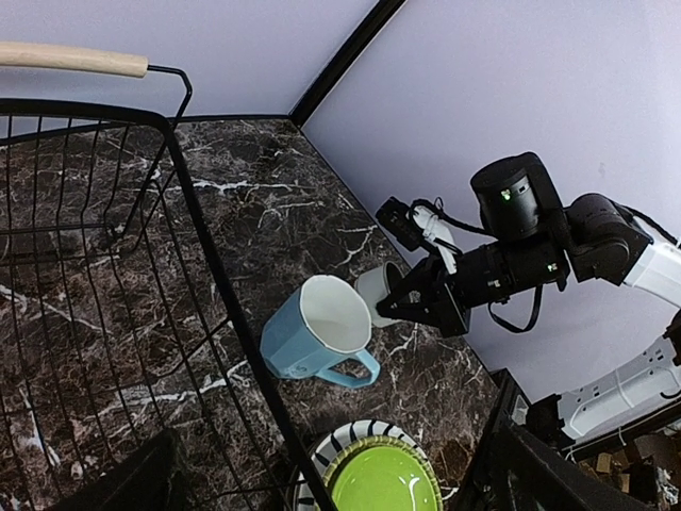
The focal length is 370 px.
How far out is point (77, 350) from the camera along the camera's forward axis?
0.268 m

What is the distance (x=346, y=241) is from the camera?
0.609 metres

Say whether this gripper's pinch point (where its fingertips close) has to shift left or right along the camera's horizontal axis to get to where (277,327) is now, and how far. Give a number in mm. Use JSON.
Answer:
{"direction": "left", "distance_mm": 54}

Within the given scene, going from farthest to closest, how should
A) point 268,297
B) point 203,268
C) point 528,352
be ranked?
1. point 528,352
2. point 268,297
3. point 203,268

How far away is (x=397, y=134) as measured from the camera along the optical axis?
703mm

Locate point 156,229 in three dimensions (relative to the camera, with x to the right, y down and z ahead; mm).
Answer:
(-206, -32, 397)

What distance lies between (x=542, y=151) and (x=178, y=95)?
620 millimetres

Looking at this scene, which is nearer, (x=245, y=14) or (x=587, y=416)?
(x=587, y=416)

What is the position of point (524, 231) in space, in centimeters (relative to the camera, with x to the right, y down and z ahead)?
(17.2, -2.3, 29.6)

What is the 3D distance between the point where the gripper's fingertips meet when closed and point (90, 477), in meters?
0.265

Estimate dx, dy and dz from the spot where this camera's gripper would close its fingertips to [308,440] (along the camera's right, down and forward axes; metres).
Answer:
(-0.028, 0.144, 0.268)

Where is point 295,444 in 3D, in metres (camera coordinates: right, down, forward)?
(-0.021, 0.110, 0.195)

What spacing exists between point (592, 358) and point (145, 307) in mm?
766

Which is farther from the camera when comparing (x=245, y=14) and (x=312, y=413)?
(x=245, y=14)

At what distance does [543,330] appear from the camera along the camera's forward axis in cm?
63.4

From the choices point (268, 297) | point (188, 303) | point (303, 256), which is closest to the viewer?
point (188, 303)

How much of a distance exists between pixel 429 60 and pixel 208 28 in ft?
1.353

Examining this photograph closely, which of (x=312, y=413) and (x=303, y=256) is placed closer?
(x=312, y=413)

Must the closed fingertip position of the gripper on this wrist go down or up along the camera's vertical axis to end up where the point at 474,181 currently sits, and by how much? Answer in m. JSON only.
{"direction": "up", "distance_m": 0.122}

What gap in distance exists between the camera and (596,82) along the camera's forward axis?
45.7cm

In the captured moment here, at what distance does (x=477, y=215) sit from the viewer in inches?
25.86

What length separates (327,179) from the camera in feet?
2.252

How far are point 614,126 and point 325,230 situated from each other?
536 millimetres

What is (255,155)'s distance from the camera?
0.593 metres

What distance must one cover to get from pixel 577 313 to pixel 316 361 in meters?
0.549

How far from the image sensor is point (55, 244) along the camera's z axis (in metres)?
0.304

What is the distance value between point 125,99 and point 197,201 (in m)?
0.328
